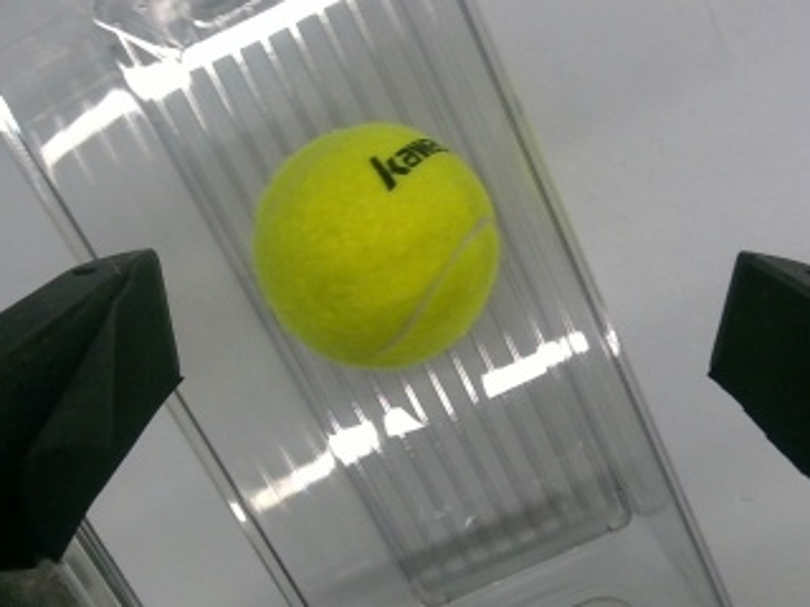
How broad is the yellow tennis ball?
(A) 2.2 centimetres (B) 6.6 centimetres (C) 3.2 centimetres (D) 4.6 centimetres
(B) 6.6 centimetres
